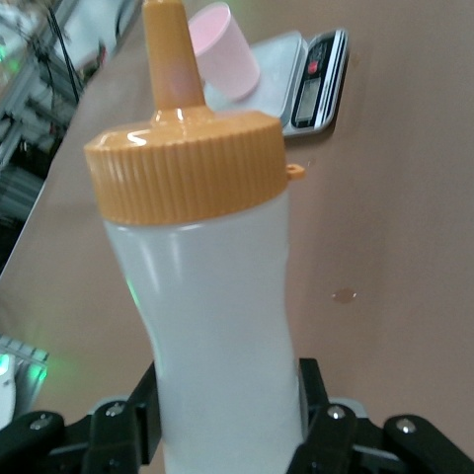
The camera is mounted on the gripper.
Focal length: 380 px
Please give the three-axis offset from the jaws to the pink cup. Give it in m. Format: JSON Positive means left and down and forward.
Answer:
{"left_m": 0.027, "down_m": -0.227, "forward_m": 0.293}
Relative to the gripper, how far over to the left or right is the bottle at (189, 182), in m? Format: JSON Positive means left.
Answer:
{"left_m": 0.006}
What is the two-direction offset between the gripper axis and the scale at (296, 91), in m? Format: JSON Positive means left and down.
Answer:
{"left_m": -0.054, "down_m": -0.199}
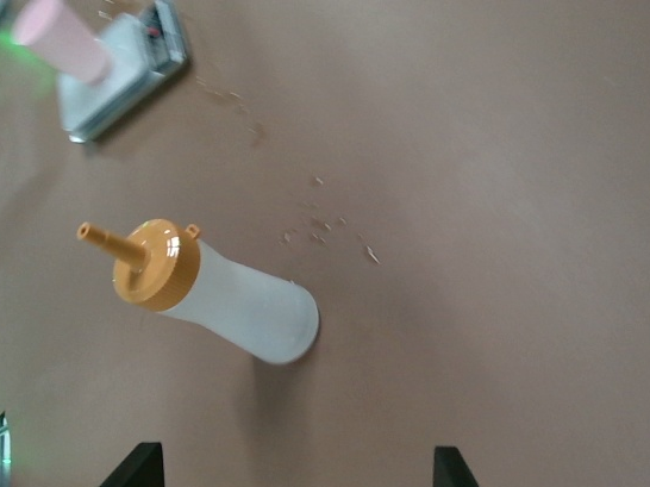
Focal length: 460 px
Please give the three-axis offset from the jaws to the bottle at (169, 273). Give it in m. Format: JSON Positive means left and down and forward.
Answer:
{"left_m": 0.079, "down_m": -0.057, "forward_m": 0.100}
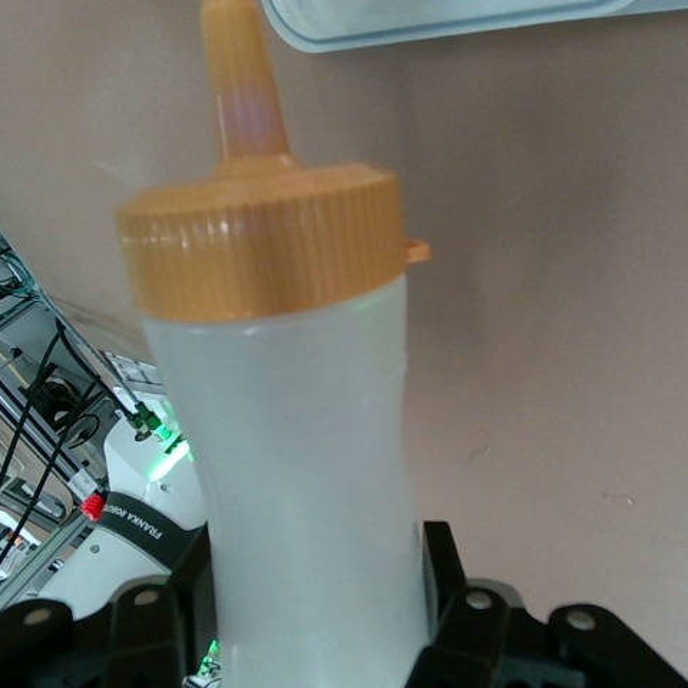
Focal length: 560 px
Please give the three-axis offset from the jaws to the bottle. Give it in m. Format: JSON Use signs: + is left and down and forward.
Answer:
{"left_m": 0.004, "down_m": -0.080, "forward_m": -0.079}
